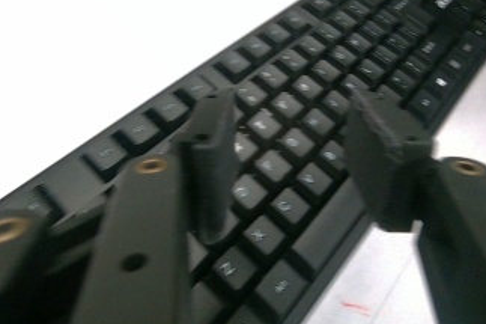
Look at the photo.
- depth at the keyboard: 231 millimetres.
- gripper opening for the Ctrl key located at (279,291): 16 millimetres.
